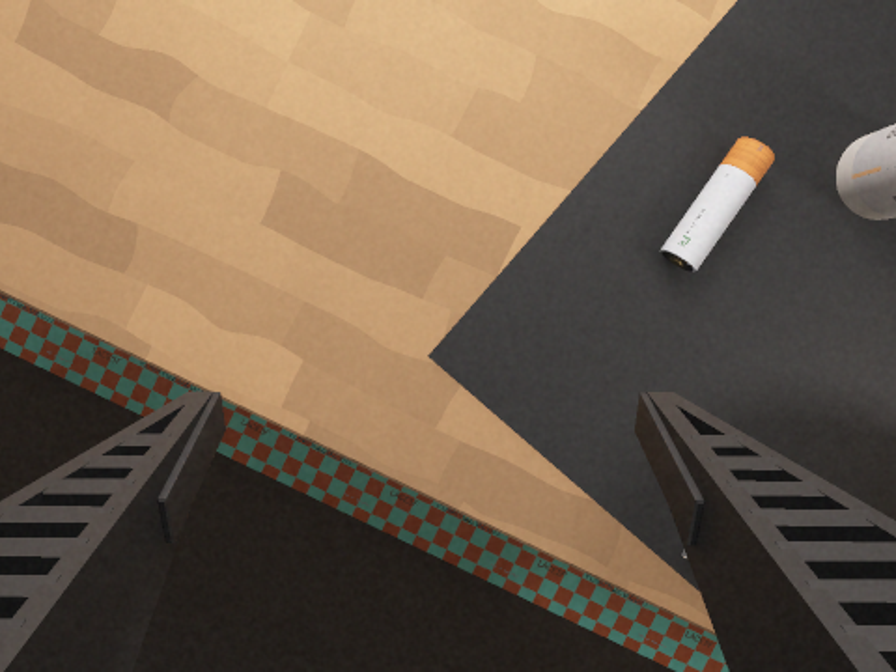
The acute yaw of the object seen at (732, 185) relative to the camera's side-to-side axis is 55 degrees.
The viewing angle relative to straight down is 3 degrees.
